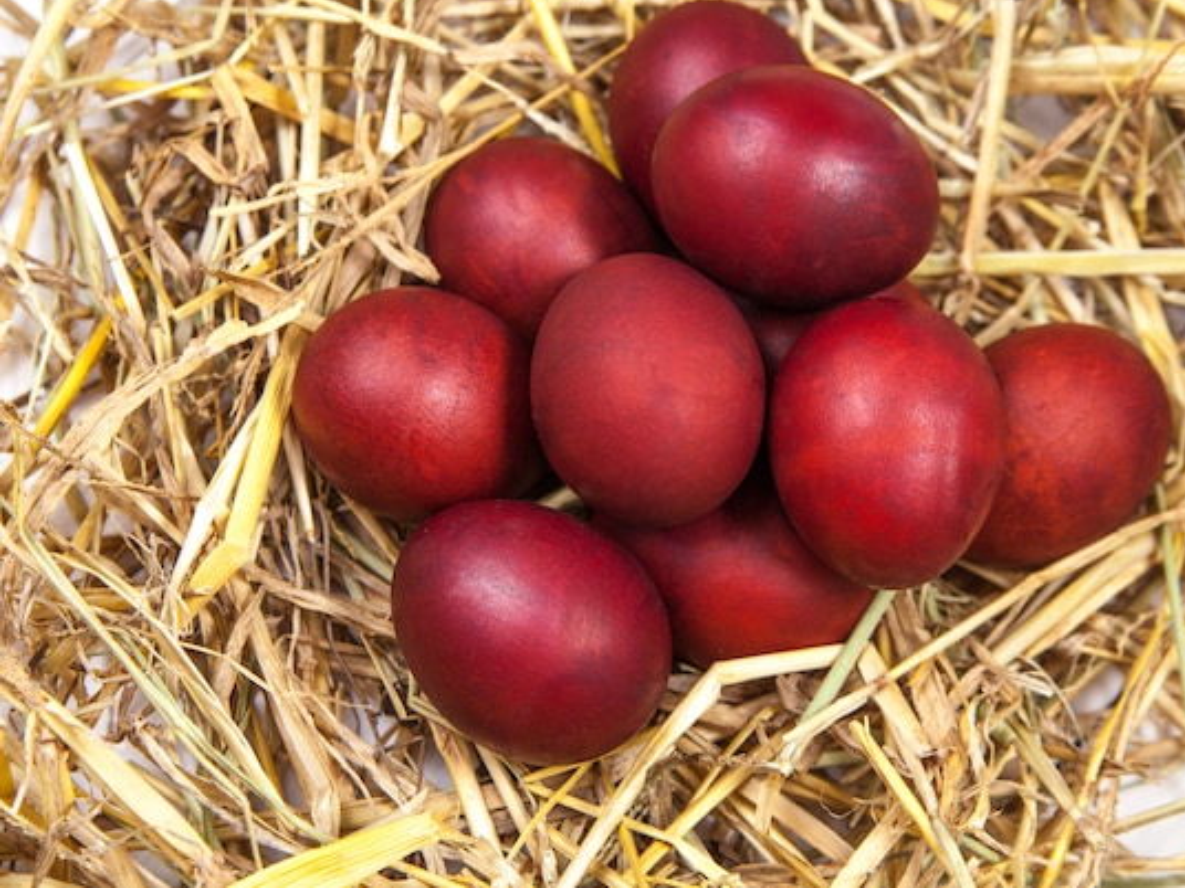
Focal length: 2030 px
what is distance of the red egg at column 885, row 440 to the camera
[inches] 15.1 inches, roughly.
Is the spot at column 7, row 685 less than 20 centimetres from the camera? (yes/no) no
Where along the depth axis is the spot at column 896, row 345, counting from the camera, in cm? The depth is 39.1 centimetres.
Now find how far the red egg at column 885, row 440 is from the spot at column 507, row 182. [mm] I'd say 98 millimetres.
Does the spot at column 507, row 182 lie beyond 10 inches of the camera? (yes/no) yes
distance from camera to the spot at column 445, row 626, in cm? The spot at column 445, row 626 sits about 38.3 centimetres away.
